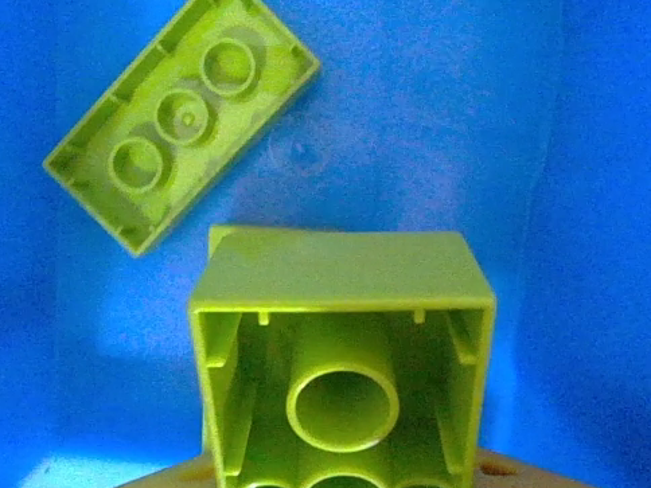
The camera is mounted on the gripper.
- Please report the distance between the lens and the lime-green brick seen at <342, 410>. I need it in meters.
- around 0.072 meters
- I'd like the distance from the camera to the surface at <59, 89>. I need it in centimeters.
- around 13.9 centimeters
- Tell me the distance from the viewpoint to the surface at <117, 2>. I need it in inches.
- around 5.4 inches
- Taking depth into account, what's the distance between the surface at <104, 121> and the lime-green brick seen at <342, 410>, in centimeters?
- around 9.8 centimeters
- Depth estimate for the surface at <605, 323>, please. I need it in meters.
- around 0.100 meters
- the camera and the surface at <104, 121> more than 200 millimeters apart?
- nope
